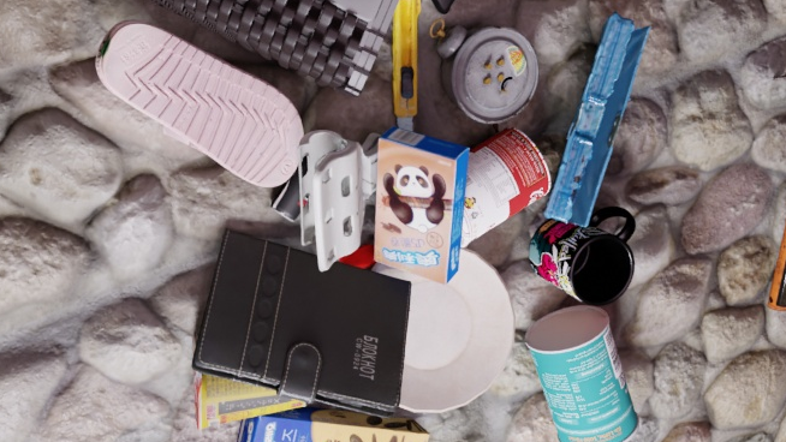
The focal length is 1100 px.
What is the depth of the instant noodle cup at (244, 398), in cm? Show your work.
Opposite edges: (197, 425), (305, 402)
Real size: about 11.4 cm
Size in pixels = sqrt((305 - 197)^2 + (425 - 402)^2) = 110 px
Distance = focal length * real size / size in pixels = 1100 * 11.4 / 110 = 114.0 cm
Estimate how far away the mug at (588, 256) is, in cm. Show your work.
Opposite edges: (529, 256), (634, 256)
Real size: about 11.9 cm
Size in pixels = 634 - 529 = 105 px
Distance = focal length * real size / size in pixels = 1100 * 11.9 / 105 = 124.7 cm
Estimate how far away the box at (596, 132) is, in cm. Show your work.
Opposite edges: (629, 20), (565, 222)
Real size: about 23.4 cm
Size in pixels = sqrt((629 - 565)^2 + (222 - 20)^2) = 212 px
Distance = focal length * real size / size in pixels = 1100 * 23.4 / 212 = 121.4 cm
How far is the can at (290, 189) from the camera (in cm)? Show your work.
Opposite edges: (303, 157), (290, 221)
Real size: about 6.8 cm
Size in pixels = sqrt((303 - 290)^2 + (221 - 157)^2) = 65 px
Distance = focal length * real size / size in pixels = 1100 * 6.8 / 65 = 115.1 cm
